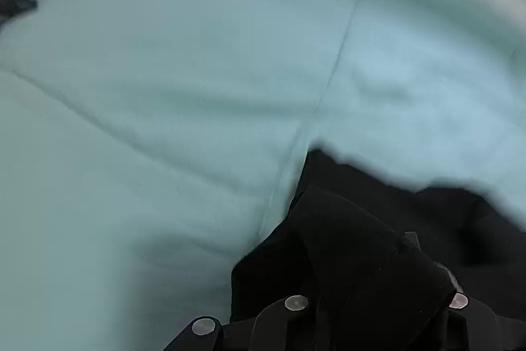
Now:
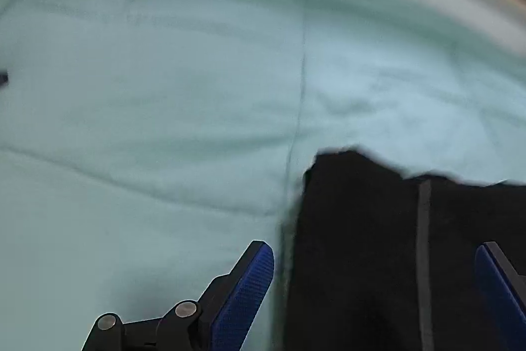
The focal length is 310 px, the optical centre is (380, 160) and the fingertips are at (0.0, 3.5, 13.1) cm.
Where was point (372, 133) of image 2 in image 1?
[404, 127]
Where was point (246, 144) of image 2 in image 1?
[256, 111]
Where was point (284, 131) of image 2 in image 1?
[302, 106]
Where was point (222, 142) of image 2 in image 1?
[226, 102]
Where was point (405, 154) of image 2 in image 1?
[437, 157]
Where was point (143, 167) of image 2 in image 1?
[134, 117]
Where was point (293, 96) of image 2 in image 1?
[323, 70]
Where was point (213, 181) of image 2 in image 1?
[201, 141]
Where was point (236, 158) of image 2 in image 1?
[236, 122]
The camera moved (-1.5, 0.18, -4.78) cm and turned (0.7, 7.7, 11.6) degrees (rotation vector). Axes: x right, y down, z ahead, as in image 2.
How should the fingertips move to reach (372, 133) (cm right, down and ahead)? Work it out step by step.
Same point in image 1: (404, 127)
Lens distortion: small
Corrected for the turn = (404, 127) rotated by (-0.7, -7.7, -11.6) degrees = (356, 131)
Parallax in x = 356 − 372 = -16 px
Pixels from centre = 356 − 380 = -24 px
Depth = (focal length × move right − pixels from centre × move ahead) ÷ parallax = (310 × (-1.5) − (-24) × (-4.78)) ÷ (-16) = (-465 − 114.72) ÷ (-16) = -579.72 ÷ (-16) = 36.2 cm
Right of the camera = (x − centre x) × depth ÷ focal length = (372 − 380) × 36.2 ÷ 310 = -0.9 cm
Down from the camera = (y − centre y) × depth ÷ focal length = (133 − 160) × 36.2 ÷ 310 = -3.2 cm
From the fingertips = (right, down, depth) − fingertips = (-0.9, -3.2, 36.2) − (0.0, 3.5, 13.1) = (-0.9, -6.7, 23.1) cm
If I closed now, would that point be between the fingertips? no
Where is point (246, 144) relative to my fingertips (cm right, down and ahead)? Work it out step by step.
Same point in image 1: (256, 111)
Lens distortion: small
Corrected for the turn = (256, 111) rotated by (-0.7, -7.7, -11.6) degrees = (197, 144)
Parallax in x = 197 − 246 = -49 px
Pixels from centre = 197 − 380 = -183 px
Depth = (focal length × move right − pixels from centre × move ahead) ÷ parallax = (310 × (-1.5) − (-183) × (-4.78)) ÷ (-49) = (-465 − 874.74) ÷ (-49) = -1339.74 ÷ (-49) = 27.3 cm
Right of the camera ≈ -12.6 cm
Down from the camera ≈ -1.5 cm
From the fingertips = (right, down, depth) − fingertips = (-12.6, -1.5, 27.3) − (0.0, 3.5, 13.1) = (-12.6, -5.0, 14.2) cm
If I closed now, would that point be between the fingertips? no
